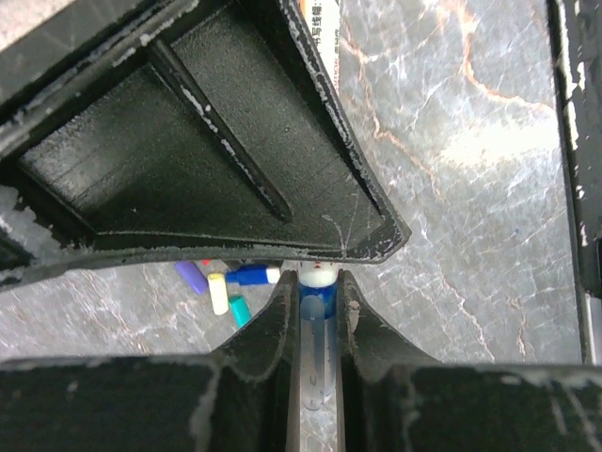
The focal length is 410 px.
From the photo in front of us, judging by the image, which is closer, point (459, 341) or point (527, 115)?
point (527, 115)

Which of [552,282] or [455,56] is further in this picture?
[552,282]

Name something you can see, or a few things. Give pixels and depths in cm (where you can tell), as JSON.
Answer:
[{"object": "pen caps", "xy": [218, 294], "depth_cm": 31.9}, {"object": "teal cap", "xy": [240, 311], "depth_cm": 32.3}, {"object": "purple cap", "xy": [191, 275], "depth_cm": 31.7}, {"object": "blue cap", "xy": [251, 275], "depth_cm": 30.6}, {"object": "clear pen", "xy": [315, 306]}]

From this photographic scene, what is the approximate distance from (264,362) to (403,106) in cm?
22.4

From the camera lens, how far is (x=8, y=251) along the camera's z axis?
7.5 cm

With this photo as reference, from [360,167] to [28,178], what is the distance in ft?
0.228

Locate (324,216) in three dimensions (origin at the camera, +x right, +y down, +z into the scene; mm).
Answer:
(6, -3, 103)

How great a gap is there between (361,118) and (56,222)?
0.712ft

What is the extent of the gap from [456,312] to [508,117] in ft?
0.474

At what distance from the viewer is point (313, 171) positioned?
0.099 m

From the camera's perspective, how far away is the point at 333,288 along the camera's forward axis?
12.2 cm

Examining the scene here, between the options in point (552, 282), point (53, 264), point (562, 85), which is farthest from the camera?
point (552, 282)

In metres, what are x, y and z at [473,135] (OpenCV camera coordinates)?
(0.112, -0.059, 0.257)

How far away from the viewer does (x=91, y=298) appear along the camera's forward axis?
1.149ft

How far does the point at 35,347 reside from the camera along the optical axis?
1.247 feet

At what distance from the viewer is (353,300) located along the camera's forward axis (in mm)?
108

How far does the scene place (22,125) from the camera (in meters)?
0.065

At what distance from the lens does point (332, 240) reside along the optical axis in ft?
0.349
